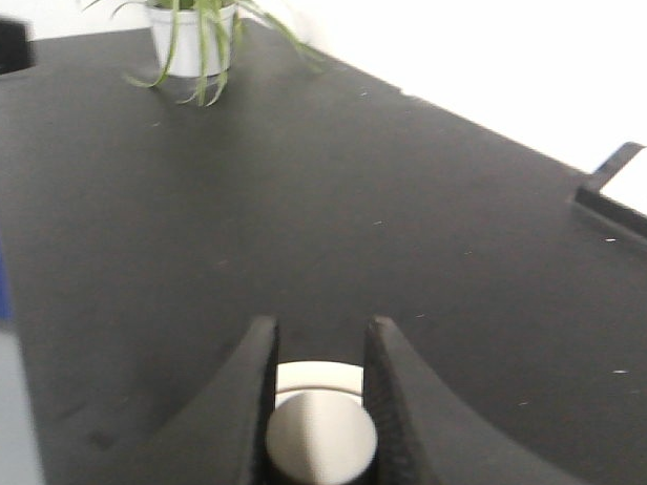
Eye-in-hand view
For the spot at <597, 237> and the spot at <387, 313>, whose distance to the camera is larger?
A) the spot at <597, 237>
B) the spot at <387, 313>

A

Camera-to-spot at <531, 164> range?
A) 0.797 m
B) 0.473 m
C) 0.281 m
D) 0.167 m

A

Has the spot at <119, 207> got more than 1 m of space between it and the camera?
A) Yes
B) No

B

